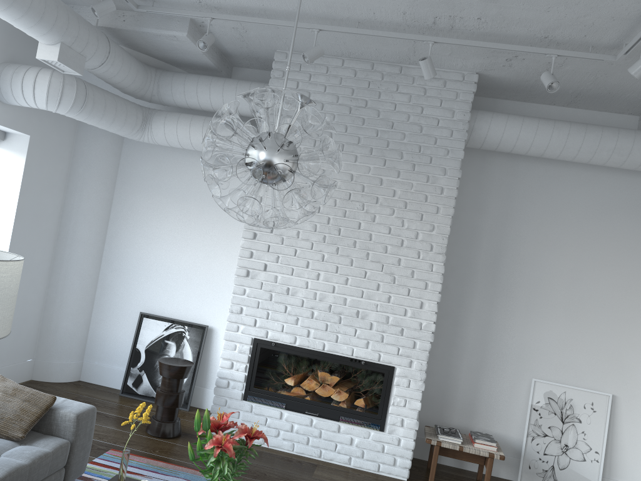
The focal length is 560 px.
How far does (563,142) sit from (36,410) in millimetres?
4037

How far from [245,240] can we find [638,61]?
2.99 metres

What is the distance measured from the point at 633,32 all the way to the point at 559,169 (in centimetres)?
162

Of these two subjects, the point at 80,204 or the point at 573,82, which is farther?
the point at 80,204

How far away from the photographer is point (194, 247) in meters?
5.27

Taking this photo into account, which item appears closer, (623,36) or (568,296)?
(623,36)

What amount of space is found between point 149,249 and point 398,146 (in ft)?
8.49

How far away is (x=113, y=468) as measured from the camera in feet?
11.8

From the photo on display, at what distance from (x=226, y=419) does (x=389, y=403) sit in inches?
94.9

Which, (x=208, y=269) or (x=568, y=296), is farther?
(x=208, y=269)

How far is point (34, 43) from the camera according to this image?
14.7 ft

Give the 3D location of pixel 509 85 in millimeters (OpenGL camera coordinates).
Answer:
(1534, 1259, -4513)

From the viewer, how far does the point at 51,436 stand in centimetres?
298

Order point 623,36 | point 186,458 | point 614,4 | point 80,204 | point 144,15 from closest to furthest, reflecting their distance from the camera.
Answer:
point 614,4 < point 623,36 < point 186,458 < point 144,15 < point 80,204

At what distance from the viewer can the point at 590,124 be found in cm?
436

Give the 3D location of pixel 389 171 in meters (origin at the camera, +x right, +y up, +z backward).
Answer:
(0.55, 0.54, -4.41)

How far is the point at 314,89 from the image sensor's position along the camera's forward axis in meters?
4.54

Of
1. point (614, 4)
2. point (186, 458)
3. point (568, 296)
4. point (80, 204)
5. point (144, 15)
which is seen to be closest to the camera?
point (614, 4)

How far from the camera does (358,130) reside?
447 centimetres

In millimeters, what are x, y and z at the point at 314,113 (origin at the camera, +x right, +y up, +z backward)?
(-24, 518, -2255)

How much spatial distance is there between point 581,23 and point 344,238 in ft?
7.19

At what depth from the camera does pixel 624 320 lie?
4.64 meters

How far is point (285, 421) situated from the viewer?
4461mm
